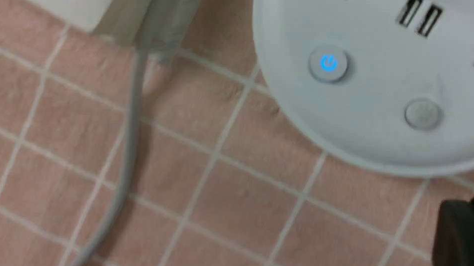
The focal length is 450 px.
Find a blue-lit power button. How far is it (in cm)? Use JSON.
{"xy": [328, 58], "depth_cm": 18.6}
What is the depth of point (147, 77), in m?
0.228
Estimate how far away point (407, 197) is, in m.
0.219
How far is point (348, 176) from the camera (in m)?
0.221
